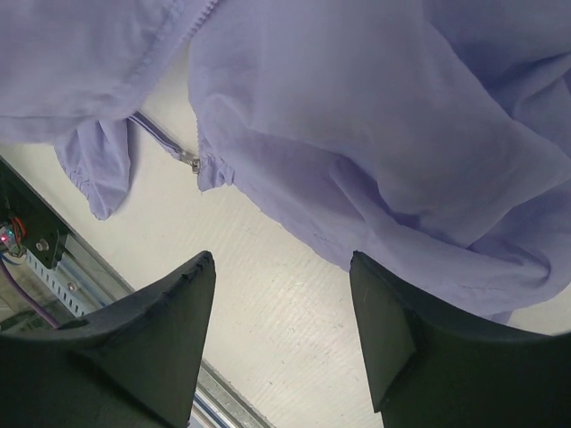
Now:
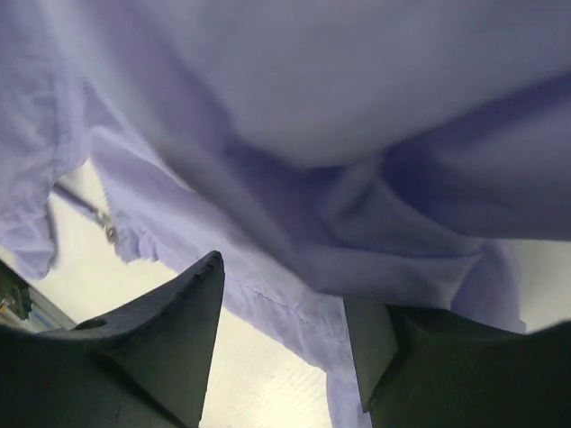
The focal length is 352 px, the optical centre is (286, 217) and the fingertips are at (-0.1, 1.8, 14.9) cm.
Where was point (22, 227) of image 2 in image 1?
[111, 161]
